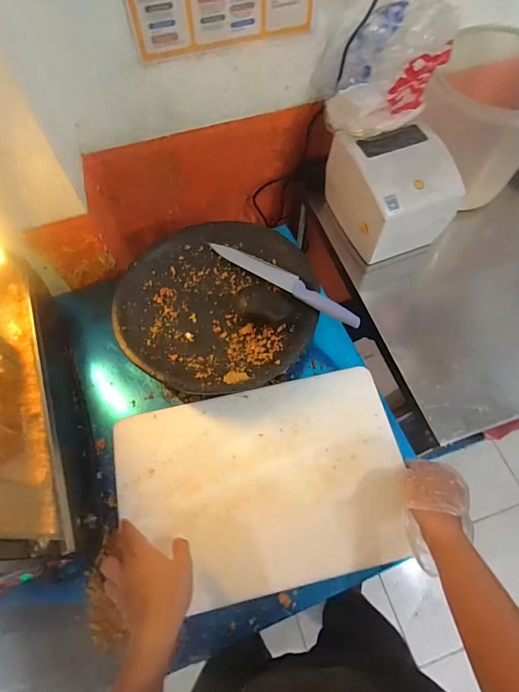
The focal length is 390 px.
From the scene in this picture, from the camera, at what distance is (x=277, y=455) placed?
0.638m

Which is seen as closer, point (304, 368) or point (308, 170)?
point (304, 368)

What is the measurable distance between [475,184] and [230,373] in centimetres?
67.1

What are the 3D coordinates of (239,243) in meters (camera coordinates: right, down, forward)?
(-0.040, -0.200, 0.769)

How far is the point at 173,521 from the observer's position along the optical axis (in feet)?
1.946

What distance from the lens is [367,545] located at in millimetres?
579

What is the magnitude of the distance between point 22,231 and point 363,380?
63.0cm

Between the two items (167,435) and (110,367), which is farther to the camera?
(110,367)

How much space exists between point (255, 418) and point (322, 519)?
0.189 meters

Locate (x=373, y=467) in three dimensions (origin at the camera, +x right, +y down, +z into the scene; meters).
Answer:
(0.184, 0.195, 0.634)

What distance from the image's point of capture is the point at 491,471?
58.65 inches

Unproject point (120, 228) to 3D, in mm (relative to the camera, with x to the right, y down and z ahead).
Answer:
(-310, -262, 878)

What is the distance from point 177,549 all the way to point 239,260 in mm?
494

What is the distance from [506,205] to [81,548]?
1229mm

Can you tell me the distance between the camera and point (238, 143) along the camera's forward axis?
83.8 centimetres

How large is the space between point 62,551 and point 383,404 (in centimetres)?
51.4

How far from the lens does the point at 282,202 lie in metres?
1.003

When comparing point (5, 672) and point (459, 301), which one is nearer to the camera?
point (5, 672)

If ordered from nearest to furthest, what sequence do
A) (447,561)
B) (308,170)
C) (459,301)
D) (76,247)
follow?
(447,561) → (76,247) → (308,170) → (459,301)

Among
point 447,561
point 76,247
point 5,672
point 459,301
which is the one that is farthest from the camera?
point 459,301

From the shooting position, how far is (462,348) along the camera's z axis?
1.385 m

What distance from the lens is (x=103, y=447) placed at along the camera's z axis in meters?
0.659

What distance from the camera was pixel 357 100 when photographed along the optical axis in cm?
71.4
